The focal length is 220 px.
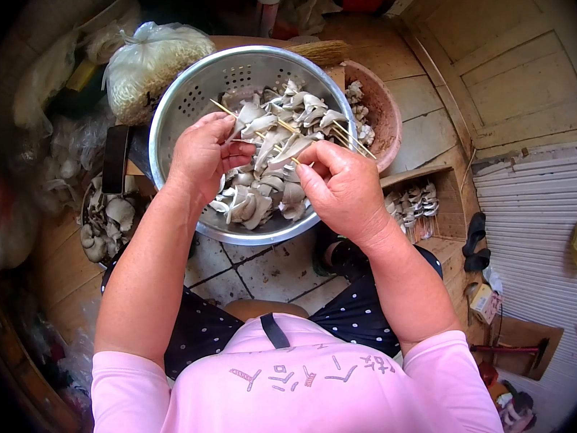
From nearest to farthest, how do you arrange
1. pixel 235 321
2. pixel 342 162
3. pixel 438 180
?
pixel 342 162
pixel 235 321
pixel 438 180

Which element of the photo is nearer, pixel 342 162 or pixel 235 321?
pixel 342 162

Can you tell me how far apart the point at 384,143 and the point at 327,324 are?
56.6cm

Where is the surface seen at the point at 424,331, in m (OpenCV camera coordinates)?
(0.176, 0.154, 0.224)

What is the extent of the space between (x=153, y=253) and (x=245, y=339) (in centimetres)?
21.5

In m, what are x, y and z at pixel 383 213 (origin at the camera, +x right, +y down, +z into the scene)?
(0.101, -0.003, 0.222)

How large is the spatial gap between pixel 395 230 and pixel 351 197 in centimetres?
6.9

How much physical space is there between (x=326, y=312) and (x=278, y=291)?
35.0 cm

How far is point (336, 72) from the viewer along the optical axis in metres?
0.481

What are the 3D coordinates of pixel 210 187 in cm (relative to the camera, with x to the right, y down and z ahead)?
(-9.0, -3.3, 24.4)

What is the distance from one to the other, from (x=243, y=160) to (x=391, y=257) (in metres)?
0.221

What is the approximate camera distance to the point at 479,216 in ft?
2.880

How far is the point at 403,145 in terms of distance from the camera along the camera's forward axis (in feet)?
2.641

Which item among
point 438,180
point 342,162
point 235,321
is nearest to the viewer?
point 342,162

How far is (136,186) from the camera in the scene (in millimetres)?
543

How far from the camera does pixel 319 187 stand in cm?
22.6

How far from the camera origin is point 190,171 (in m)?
0.210

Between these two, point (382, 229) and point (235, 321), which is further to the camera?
point (235, 321)

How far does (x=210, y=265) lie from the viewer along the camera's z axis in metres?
0.691

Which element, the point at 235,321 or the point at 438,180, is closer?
the point at 235,321

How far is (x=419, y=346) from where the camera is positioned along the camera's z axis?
0.725 feet

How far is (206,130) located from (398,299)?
11.70 inches

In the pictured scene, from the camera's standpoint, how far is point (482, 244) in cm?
93.0
